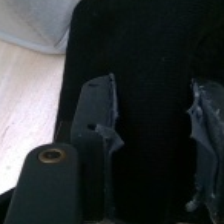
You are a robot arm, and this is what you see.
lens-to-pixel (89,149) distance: 8 cm
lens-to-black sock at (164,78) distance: 10 cm
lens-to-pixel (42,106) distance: 16 cm
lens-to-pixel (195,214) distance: 10 cm
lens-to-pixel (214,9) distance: 10 cm
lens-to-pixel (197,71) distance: 12 cm
